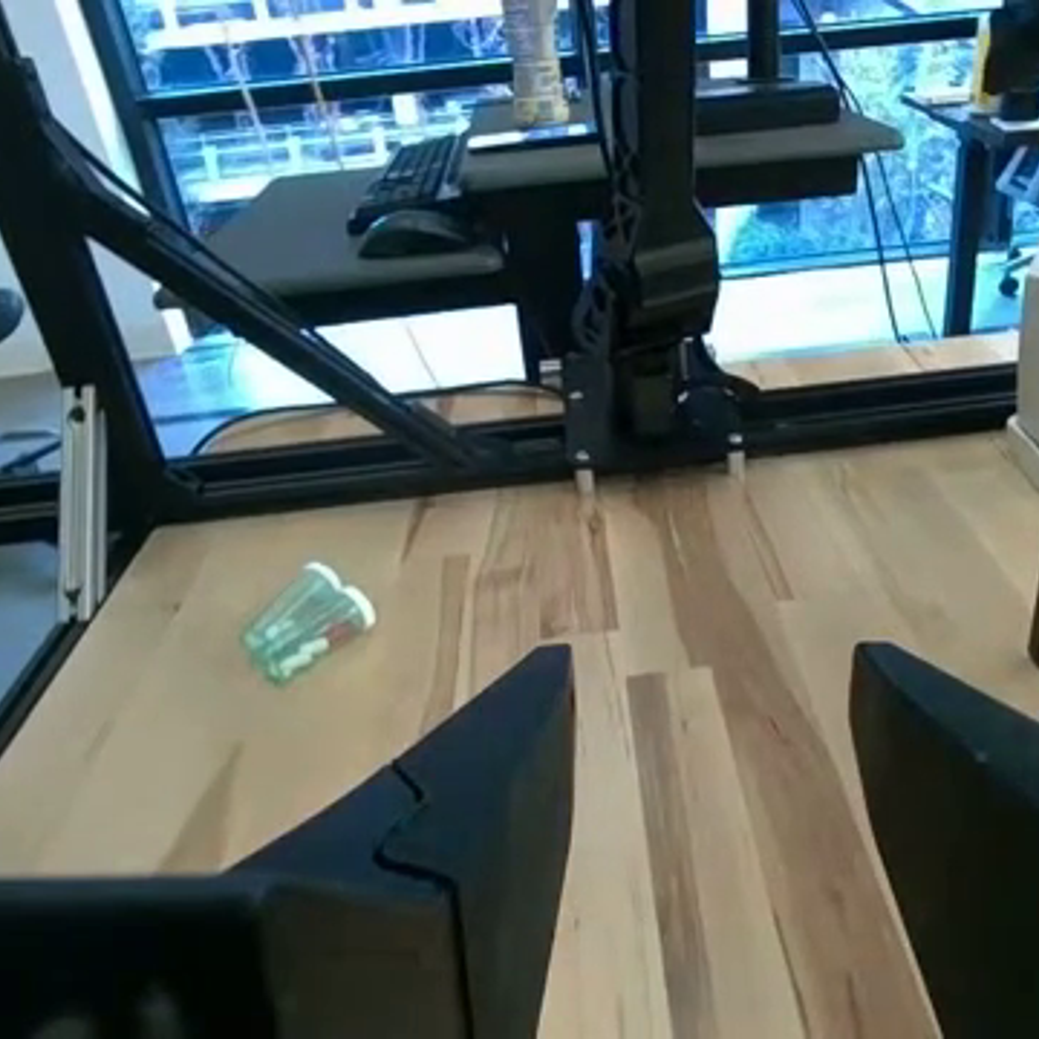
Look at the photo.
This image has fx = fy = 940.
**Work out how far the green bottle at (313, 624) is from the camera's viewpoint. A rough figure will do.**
20 inches

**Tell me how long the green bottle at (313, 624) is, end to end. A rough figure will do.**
3 inches

